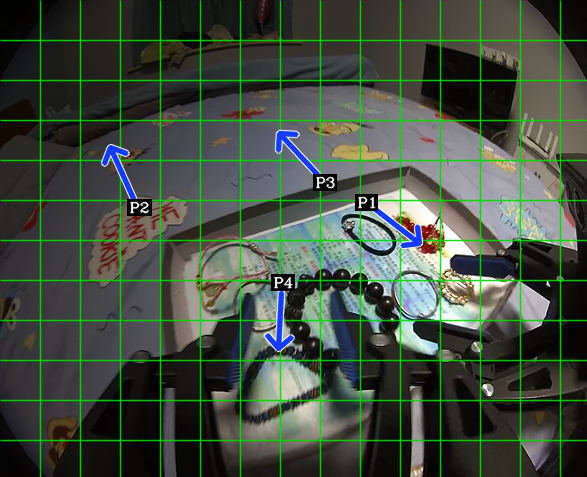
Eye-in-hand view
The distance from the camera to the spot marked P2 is 47.6 cm.
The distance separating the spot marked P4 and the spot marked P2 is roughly 74.1 cm.
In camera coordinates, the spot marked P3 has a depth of 42.3 cm.
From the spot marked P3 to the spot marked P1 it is 35.0 cm.
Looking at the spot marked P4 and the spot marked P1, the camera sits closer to the spot marked P4.
